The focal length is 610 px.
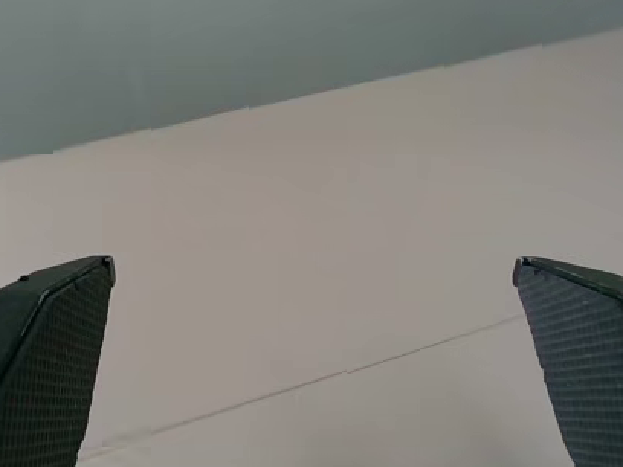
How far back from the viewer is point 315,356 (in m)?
0.303

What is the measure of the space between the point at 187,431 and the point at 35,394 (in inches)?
8.35

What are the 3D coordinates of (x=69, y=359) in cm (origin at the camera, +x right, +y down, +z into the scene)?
(-3.3, 1.7, 7.8)

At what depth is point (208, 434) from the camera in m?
0.264

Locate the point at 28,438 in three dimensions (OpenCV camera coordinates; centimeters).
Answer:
(-3.2, 2.4, 6.5)

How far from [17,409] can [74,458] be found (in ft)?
0.065

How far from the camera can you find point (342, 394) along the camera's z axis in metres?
0.278

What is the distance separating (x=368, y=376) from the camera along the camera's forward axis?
28.6cm

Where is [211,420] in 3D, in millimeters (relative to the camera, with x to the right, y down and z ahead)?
(-46, 86, 271)

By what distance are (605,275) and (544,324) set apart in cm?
1.5

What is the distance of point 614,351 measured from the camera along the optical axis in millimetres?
80

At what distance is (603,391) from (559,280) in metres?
0.018

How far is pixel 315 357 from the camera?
302 millimetres

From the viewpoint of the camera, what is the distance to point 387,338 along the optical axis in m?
0.308

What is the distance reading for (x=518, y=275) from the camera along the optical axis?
0.354 feet

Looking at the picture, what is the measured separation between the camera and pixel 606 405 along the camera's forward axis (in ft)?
0.271
